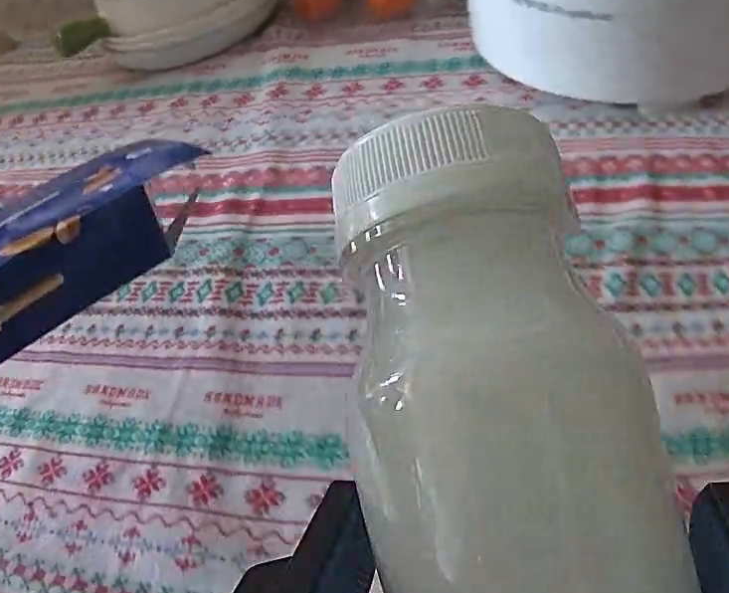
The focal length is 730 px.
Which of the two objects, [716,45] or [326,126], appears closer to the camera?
[716,45]

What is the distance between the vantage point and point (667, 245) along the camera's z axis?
359 mm

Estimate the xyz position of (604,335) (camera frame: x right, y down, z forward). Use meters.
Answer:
(0.031, 0.005, 0.094)

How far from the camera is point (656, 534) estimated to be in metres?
0.084

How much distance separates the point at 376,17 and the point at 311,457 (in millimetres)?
396

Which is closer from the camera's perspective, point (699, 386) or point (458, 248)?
point (458, 248)

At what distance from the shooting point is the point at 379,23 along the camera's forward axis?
1.902 feet

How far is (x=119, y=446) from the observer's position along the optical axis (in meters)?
0.342

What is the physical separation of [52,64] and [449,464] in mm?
711

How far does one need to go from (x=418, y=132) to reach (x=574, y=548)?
0.193 feet

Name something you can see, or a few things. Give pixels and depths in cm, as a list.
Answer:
- cloudy plastic bottle (524,476): 8.6 cm

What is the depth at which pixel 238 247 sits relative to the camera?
42.4 cm

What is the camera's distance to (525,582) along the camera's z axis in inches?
3.23

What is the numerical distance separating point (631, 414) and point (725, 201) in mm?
331

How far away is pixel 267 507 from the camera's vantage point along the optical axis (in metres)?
0.307

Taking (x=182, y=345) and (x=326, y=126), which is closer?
(x=182, y=345)

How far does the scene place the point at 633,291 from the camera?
342 mm

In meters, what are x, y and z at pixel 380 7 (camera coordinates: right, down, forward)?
(0.005, -0.234, 0.576)
